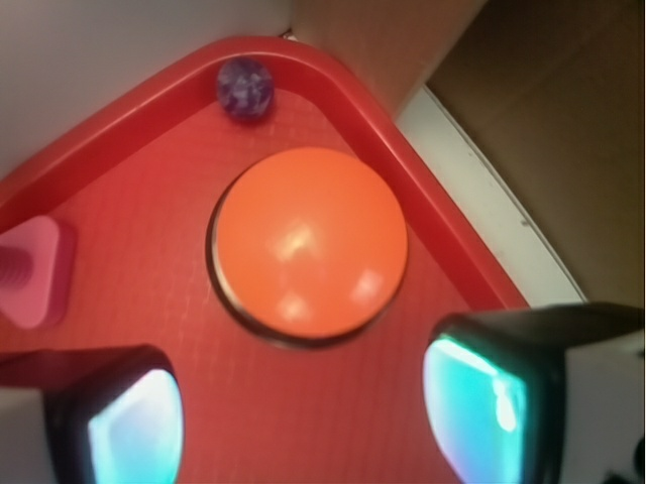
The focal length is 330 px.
Width-wise, the orange button comes in at 7.4 cm.
From the viewpoint of this photo, the orange button is 12.0 cm away.
